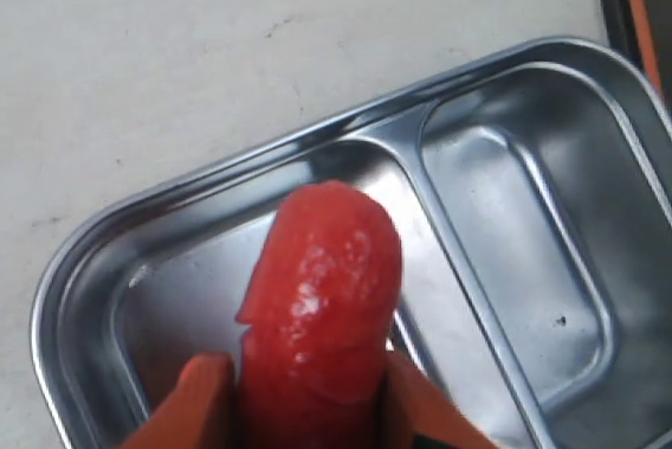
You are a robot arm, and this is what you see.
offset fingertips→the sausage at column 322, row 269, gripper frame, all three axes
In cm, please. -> 0.2 centimetres right, 3.5 centimetres up, 1.6 centimetres back
